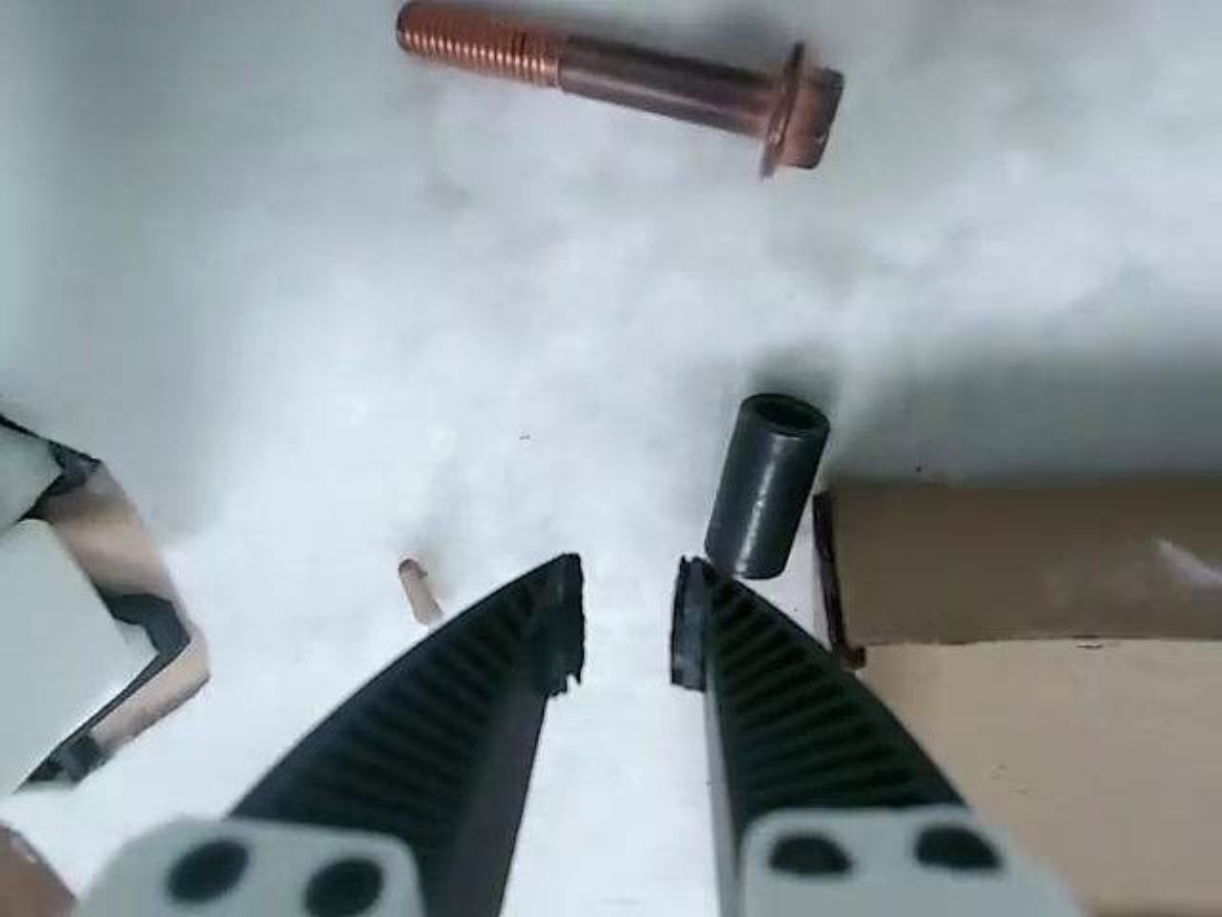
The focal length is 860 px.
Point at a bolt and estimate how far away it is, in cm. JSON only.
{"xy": [623, 73], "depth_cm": 13.4}
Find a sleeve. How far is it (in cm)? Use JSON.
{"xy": [764, 484], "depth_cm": 15.9}
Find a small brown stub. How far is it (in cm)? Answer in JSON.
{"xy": [417, 595], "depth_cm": 19.6}
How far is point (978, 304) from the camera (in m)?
0.15
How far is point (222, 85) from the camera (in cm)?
15.2
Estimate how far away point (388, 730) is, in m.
0.09
